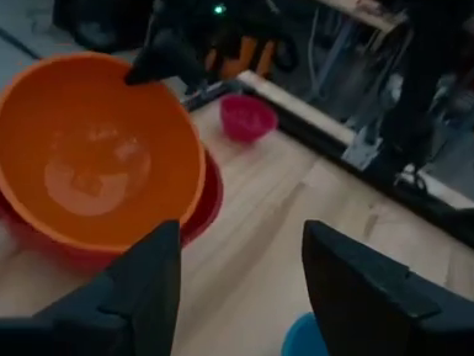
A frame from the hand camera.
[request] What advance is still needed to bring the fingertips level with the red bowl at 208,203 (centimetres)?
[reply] Estimated 31.3 centimetres.
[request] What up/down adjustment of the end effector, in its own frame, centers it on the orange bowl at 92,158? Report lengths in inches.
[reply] Move the gripper 3.4 inches down.
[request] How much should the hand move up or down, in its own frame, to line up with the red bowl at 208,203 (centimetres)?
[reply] It's 13.0 centimetres down in the gripper's frame.
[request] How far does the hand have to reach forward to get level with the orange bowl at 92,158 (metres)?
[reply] 0.343 metres in the pointing direction.
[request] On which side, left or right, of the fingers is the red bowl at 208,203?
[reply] left
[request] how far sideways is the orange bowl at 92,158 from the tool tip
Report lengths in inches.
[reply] Looks like 5.9 inches to the left.
